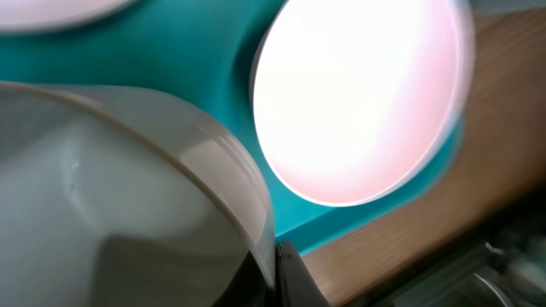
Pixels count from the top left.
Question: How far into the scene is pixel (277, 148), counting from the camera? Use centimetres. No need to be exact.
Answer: Close to 17 cm.

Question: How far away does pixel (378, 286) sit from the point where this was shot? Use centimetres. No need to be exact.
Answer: Looks like 28 cm.

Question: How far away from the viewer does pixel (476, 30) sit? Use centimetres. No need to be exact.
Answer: Pixel (476, 30) sits about 20 cm away.

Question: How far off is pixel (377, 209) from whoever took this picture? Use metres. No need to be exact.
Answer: About 0.22 m.

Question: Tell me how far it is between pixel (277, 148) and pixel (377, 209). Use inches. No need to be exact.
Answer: ~4 in

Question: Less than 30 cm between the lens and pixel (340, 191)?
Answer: yes

